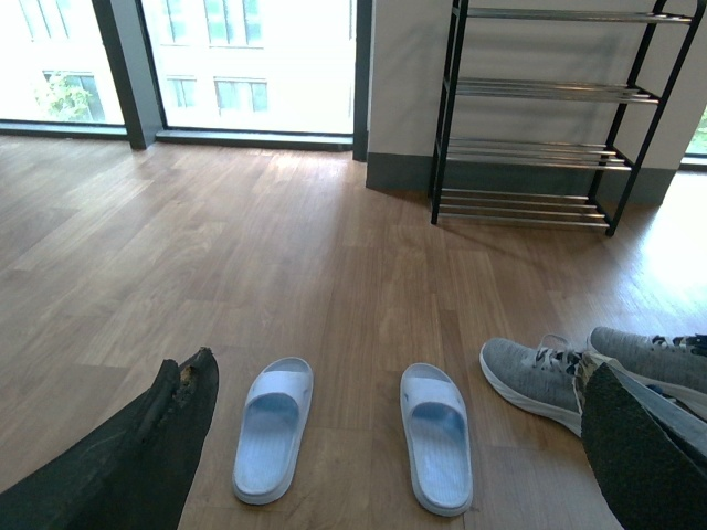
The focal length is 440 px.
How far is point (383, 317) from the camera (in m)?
0.871
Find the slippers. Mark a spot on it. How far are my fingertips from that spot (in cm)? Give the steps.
Where the fingertips would meet: pixel (391, 364), depth ≈ 10.2 cm
Slippers: pixel (273, 424), depth ≈ 64.6 cm
Ahead = object depth - fingertip depth = 64.6 - 10.2 = 54.4 cm
Right of the fingertips ≈ -12.5 cm
Down from the fingertips ≈ 20.4 cm
Distance = √(ahead² + right² + down²) = √(54.4² + (-12.5)² + 20.4²) = 59.4 cm
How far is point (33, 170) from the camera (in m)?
1.585
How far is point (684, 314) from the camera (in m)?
0.884
